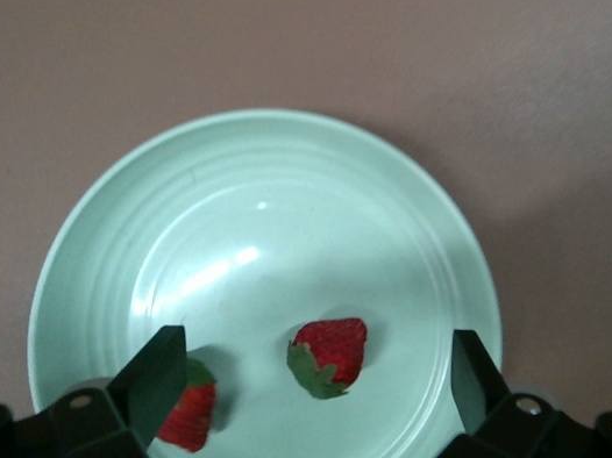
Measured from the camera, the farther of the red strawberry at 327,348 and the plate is the plate.
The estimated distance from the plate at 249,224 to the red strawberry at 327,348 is three inches.
